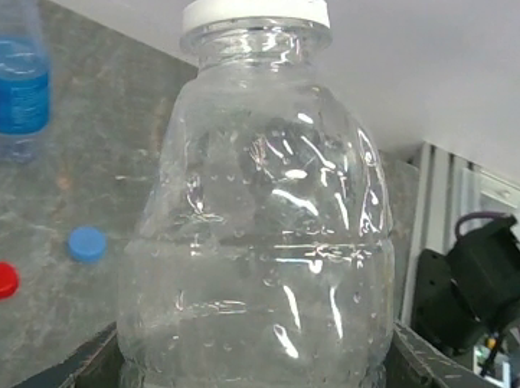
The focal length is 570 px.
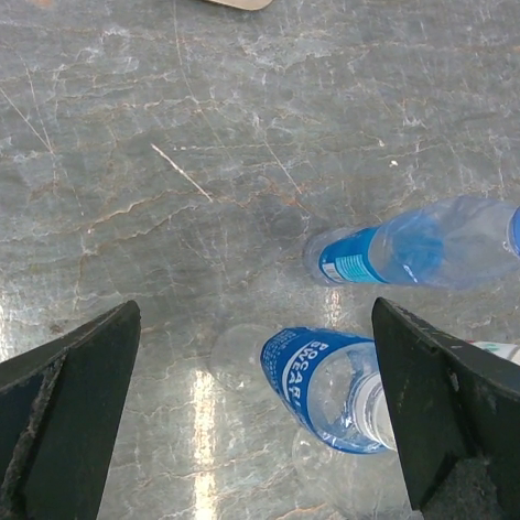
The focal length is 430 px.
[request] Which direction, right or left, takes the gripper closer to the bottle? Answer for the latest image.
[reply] Right
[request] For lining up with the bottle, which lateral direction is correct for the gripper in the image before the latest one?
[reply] Left
